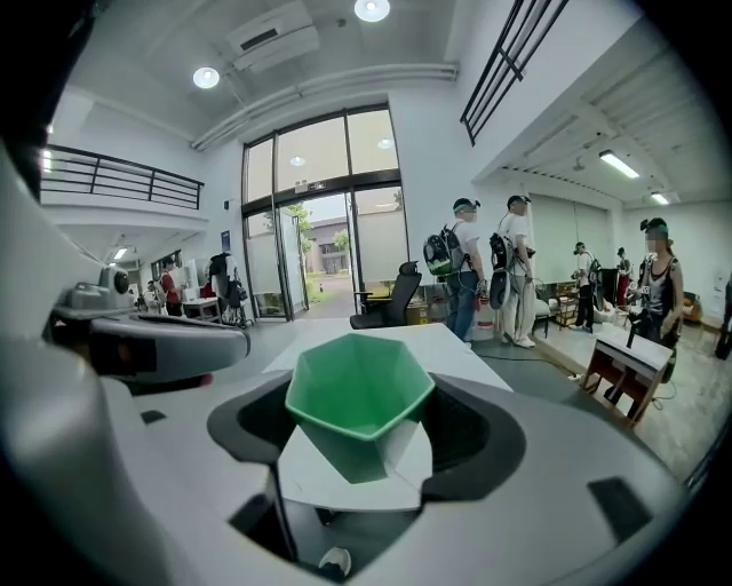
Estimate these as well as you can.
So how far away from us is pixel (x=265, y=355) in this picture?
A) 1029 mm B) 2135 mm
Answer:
B
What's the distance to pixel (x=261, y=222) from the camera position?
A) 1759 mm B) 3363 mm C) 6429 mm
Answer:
B
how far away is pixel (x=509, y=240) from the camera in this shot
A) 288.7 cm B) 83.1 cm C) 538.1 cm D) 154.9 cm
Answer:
D
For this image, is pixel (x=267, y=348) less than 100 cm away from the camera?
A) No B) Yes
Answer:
A
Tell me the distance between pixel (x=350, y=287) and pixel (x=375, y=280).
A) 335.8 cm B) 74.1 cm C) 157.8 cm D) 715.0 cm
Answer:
B
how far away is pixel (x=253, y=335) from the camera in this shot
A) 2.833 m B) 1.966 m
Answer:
A
